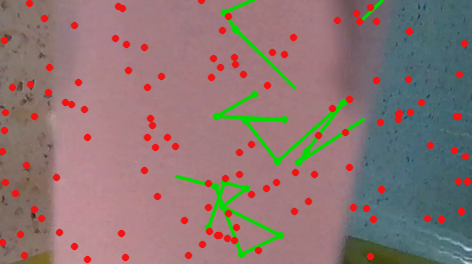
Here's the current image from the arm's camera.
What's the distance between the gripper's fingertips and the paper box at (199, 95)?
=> 5.4 cm
